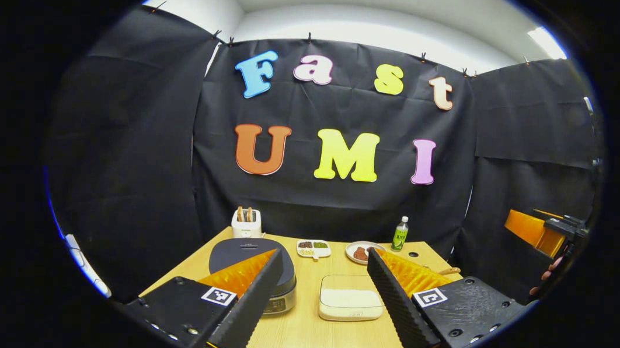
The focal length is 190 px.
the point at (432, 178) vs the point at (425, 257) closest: the point at (425, 257)
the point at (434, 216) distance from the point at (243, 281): 109.6 centimeters
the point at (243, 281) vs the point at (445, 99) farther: the point at (445, 99)
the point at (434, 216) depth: 86.6 centimeters
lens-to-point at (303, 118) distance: 95.3 centimeters
